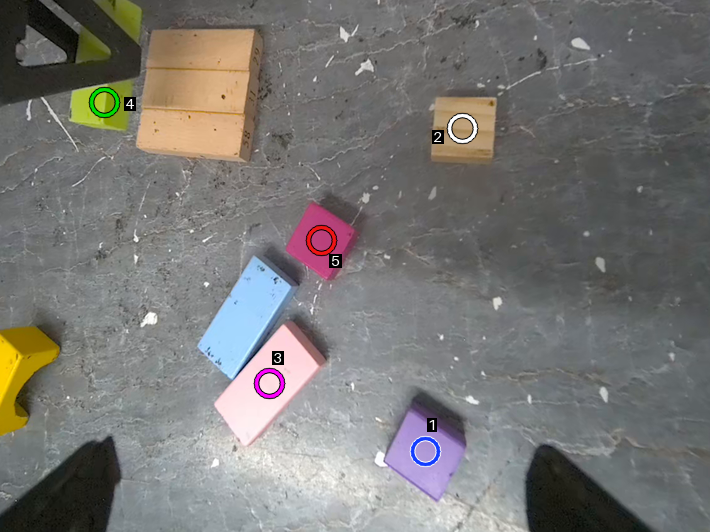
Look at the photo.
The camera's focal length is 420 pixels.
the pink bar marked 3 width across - 1.2 inches
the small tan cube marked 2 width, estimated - 1.2 inches
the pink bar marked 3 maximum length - 2.5 inches
